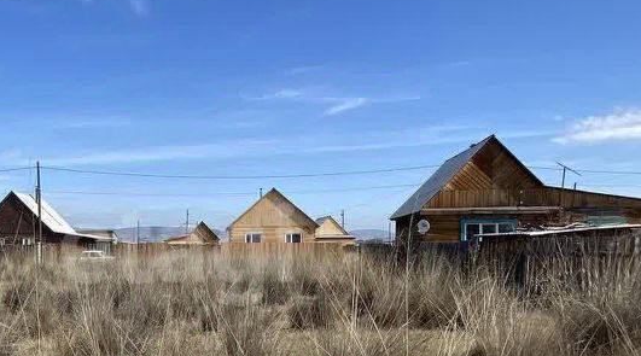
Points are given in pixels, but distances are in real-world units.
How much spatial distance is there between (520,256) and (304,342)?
21.8ft

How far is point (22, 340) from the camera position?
7.29 m

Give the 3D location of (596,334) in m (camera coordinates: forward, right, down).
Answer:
(7.16, 2.21, 1.27)

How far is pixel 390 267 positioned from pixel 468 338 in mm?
4533

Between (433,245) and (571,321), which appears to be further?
(433,245)

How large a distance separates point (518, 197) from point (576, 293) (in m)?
36.0

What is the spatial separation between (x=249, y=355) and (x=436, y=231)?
122ft

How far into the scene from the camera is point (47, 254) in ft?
76.2

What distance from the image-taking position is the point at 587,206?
4251 cm

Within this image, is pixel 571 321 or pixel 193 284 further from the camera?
pixel 193 284

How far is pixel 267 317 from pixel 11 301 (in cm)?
416

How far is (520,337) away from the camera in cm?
612

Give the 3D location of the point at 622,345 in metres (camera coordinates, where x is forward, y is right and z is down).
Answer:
(6.68, 2.24, 1.26)

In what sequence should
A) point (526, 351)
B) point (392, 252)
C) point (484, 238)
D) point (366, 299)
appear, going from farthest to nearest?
point (484, 238)
point (392, 252)
point (366, 299)
point (526, 351)

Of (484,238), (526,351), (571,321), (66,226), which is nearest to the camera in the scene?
(526,351)

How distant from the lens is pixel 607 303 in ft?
23.8

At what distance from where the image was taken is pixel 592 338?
6.93 m

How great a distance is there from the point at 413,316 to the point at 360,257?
3287 millimetres

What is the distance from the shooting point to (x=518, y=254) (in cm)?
1284

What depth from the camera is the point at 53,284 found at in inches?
451

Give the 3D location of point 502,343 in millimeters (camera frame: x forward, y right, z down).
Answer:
(6071, 1249, 1160)

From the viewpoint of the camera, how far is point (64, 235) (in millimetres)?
59915

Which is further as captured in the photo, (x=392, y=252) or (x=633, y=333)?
(x=392, y=252)
